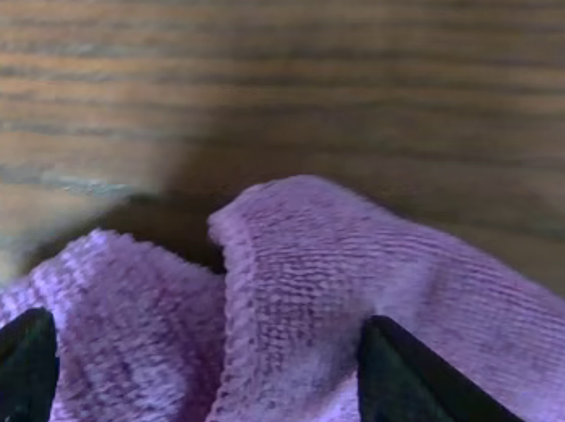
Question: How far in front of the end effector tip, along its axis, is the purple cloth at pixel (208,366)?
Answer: 0.010 m

